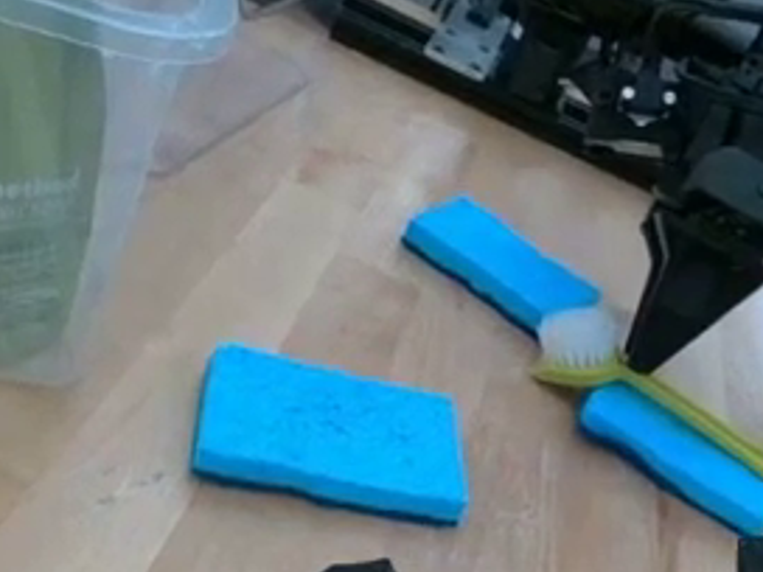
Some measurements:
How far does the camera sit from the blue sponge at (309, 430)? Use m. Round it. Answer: It's about 0.35 metres away.
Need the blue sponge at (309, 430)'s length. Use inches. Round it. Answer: Best guess, 4 inches.
